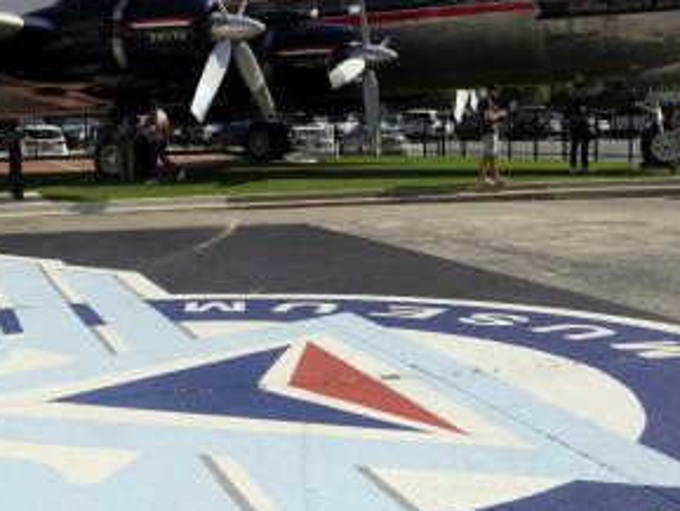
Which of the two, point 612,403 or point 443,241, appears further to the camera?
point 443,241

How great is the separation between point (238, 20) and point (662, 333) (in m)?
13.3

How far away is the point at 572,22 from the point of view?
21.9 m

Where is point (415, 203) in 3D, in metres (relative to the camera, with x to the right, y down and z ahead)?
(1.31, -0.93, 18.82)

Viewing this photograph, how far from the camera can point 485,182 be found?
2013 centimetres

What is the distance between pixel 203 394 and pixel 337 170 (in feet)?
63.5

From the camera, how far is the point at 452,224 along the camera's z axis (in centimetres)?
1530

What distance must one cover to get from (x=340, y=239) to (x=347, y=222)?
2086 mm

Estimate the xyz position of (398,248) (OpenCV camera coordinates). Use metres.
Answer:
(0.69, -0.09, 12.74)

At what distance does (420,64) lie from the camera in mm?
23147

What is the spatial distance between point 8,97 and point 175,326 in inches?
729

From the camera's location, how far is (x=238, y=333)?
779 centimetres

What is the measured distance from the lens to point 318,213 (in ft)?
56.8

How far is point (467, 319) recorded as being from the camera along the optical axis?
840 cm

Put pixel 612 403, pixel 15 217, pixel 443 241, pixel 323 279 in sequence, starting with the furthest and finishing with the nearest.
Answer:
1. pixel 15 217
2. pixel 443 241
3. pixel 323 279
4. pixel 612 403

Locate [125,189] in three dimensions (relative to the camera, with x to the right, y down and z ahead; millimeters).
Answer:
(-4214, -1294, 20059)

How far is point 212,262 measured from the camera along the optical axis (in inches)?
457

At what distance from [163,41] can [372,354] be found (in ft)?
44.8

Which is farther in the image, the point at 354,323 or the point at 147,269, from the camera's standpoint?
the point at 147,269

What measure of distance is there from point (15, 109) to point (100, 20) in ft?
21.6

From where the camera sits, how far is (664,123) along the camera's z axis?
84.2ft

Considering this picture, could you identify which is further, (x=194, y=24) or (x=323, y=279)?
(x=194, y=24)

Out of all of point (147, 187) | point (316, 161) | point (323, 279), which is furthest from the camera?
point (316, 161)
